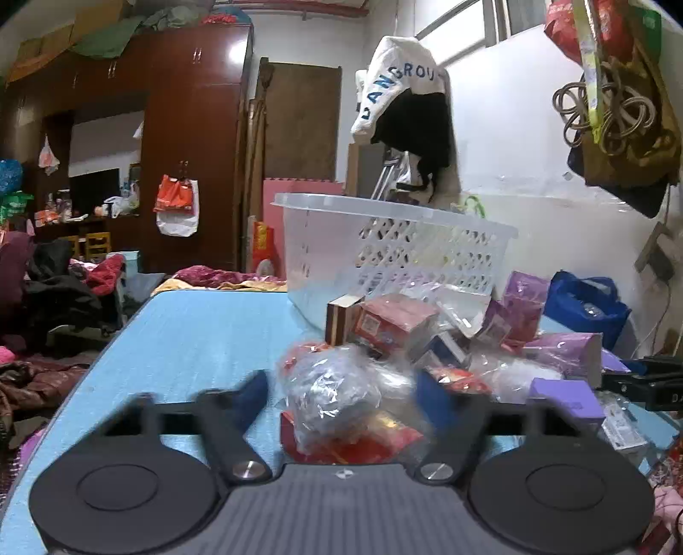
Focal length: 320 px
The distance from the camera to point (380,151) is 2.7 meters.
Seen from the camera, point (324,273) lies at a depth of 0.3 meters.
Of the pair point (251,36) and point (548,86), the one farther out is point (251,36).
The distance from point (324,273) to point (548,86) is 1.1 meters.
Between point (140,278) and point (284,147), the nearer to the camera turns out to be point (140,278).
